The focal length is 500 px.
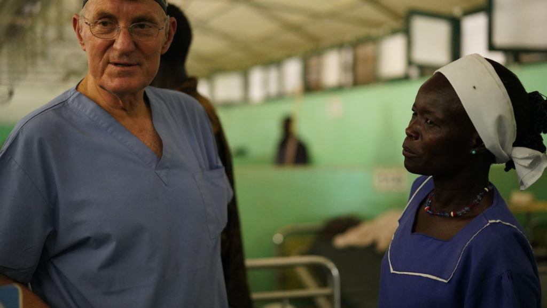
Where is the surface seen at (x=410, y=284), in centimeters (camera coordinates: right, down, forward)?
(28, 26, 101)

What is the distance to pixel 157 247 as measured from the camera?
1.07 metres

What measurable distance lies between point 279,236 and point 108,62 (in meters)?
3.74

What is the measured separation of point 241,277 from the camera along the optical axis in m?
1.63

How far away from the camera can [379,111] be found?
17.7 feet

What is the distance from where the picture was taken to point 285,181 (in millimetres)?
4797

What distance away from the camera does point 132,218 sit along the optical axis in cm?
104

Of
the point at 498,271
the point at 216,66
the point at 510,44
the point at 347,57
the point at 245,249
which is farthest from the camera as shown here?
the point at 216,66

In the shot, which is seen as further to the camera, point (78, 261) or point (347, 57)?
point (347, 57)

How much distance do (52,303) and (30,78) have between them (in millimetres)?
3268

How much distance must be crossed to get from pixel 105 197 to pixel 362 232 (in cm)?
368

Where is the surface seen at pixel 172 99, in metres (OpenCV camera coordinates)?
(-0.27, -0.15, 1.36)

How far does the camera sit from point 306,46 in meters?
7.41

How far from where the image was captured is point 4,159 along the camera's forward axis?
0.97 meters

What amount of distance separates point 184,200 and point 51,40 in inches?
197

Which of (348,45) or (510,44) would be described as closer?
(510,44)

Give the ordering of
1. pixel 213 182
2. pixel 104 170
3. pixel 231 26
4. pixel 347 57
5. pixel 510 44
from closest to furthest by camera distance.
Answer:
1. pixel 104 170
2. pixel 213 182
3. pixel 510 44
4. pixel 347 57
5. pixel 231 26

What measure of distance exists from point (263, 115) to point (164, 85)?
6227 millimetres

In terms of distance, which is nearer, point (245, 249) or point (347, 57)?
point (245, 249)

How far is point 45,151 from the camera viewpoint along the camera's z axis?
1.00 meters

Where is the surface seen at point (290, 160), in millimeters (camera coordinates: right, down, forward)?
(205, 82, 5930)

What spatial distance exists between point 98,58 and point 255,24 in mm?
6215

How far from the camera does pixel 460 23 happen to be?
4.90 metres
